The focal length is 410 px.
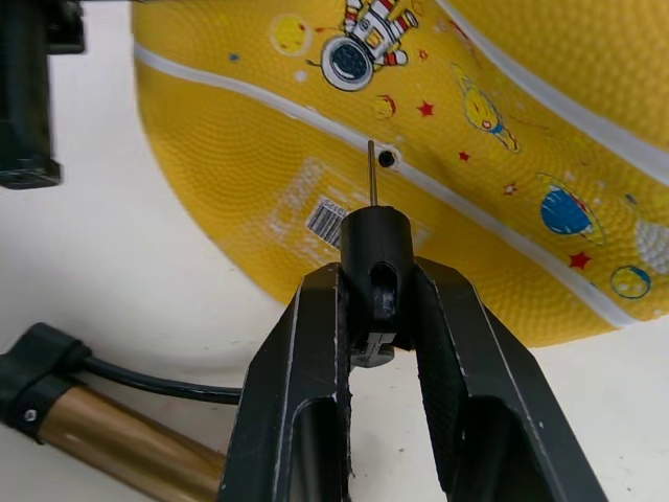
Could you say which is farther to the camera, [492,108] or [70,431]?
[70,431]

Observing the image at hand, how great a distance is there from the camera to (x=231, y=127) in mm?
138

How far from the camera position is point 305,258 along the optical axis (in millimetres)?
143

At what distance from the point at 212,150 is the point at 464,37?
0.086 metres

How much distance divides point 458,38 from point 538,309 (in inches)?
2.98

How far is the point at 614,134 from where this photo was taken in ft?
0.281

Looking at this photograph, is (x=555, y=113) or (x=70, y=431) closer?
(x=555, y=113)

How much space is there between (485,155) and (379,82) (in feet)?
0.130

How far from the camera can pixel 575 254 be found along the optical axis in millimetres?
110

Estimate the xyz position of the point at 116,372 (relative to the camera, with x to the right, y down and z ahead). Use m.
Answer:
(-0.110, 0.063, 0.203)

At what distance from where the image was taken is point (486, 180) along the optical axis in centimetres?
12.4

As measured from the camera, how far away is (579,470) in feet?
0.179

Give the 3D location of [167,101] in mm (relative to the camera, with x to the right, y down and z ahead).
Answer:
(-55, -48, 134)

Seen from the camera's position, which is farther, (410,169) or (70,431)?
(70,431)

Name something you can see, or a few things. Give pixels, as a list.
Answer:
- needle (371, 172)

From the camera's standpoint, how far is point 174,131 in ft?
0.453

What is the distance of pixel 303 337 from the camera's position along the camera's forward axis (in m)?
0.070

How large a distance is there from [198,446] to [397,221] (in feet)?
0.515
